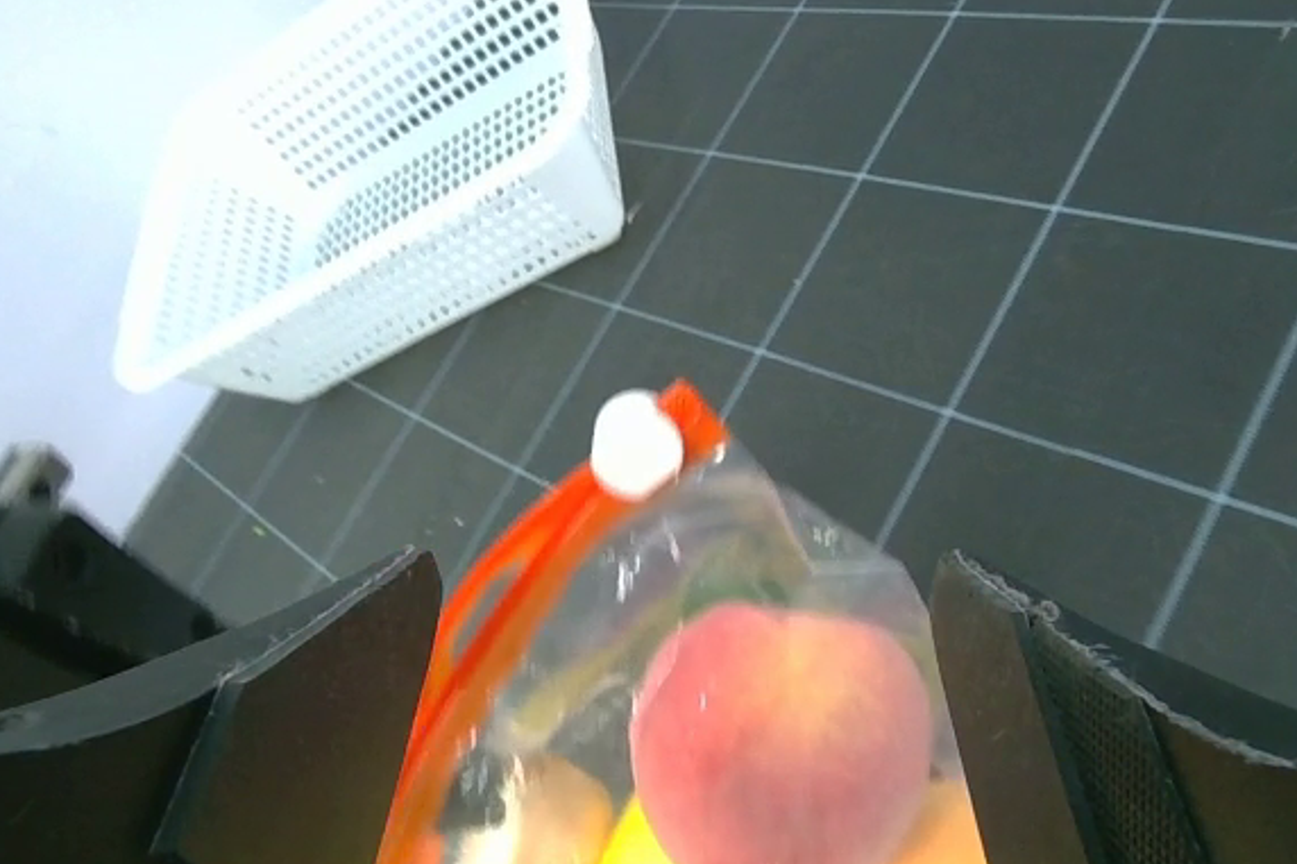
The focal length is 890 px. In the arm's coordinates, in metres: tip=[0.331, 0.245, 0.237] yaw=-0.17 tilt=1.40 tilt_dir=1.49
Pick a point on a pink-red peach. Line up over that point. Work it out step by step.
Pink-red peach: pixel (781, 722)
Going straight down, the gripper lands at: (822, 677)
Offset right in the image ≈ -0.011 m
Offset up in the image ≈ -0.009 m
Image right, in the arm's axes = (cos(yaw), sin(yaw)) = (cos(-0.17), sin(-0.17)) = (0.986, -0.169)
Image up, in the arm's axes = (-sin(yaw), cos(yaw)) = (0.169, 0.986)
Move = offset right × image right + offset up × image up = -0.011 × (0.986, -0.169) + (-0.009) × (0.169, 0.986) = (-0.012, -0.007) m
Goal = tip + move = (0.331, 0.245) + (-0.012, -0.007) = (0.319, 0.238) m
Distance to move = √((-0.012)² + (-0.007)²) = 0.014 m
Lined up before the move (within 0.02 m)? 0.014 < 0.02, so yes
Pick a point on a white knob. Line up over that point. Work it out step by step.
White knob: pixel (636, 459)
Going straight down, the gripper lands at: (822, 677)
Offset right in the image ≈ -0.005 m
Offset up in the image ≈ 0.021 m
Image right, in the arm's axes = (cos(yaw), sin(yaw)) = (cos(-0.17), sin(-0.17)) = (0.986, -0.169)
Image up, in the arm's axes = (-sin(yaw), cos(yaw)) = (0.169, 0.986)
Move = offset right × image right + offset up × image up = -0.005 × (0.986, -0.169) + 0.021 × (0.169, 0.986) = (-0.001, 0.022) m
Goal = tip + move = (0.331, 0.245) + (-0.001, 0.022) = (0.330, 0.267) m
Distance to move = √((-0.001)² + 0.022²) = 0.022 m
Lined up before the move (within 0.02 m)? 0.022 ≥ 0.02, so no
